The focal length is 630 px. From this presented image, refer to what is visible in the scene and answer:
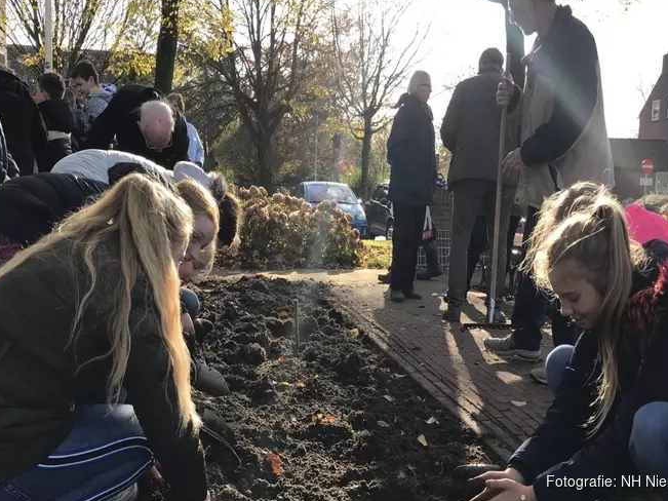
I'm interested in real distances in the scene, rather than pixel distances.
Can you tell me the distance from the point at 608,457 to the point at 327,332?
10.2 feet

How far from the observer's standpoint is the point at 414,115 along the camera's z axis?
6043 millimetres

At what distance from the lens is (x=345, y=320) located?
5.38m

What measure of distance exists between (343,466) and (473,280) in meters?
6.14

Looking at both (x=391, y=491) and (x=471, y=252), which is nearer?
(x=391, y=491)

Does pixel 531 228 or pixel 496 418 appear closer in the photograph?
pixel 496 418

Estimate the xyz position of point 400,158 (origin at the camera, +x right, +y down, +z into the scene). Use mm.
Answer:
(649, -894, 6111)

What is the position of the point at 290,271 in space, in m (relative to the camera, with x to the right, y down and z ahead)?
(-0.56, 0.27, 8.09)

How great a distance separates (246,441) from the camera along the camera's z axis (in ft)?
9.55

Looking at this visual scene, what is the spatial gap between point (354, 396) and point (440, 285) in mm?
4116

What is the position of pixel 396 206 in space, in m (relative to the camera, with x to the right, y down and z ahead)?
(0.62, -0.43, 6.24)

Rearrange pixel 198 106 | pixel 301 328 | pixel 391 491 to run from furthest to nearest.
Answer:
pixel 198 106
pixel 301 328
pixel 391 491

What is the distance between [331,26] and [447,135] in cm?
2089

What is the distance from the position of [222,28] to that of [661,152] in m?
40.5

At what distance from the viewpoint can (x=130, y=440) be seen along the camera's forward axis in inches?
76.3

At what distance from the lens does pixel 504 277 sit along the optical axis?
6129 millimetres

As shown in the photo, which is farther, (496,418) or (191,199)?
(496,418)

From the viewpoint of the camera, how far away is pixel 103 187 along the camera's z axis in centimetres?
269

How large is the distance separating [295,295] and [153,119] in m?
2.72

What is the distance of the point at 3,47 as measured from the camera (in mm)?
7267

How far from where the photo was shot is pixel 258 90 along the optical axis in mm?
23306

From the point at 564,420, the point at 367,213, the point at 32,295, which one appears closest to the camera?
the point at 32,295

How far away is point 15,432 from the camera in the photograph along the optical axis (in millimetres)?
1705
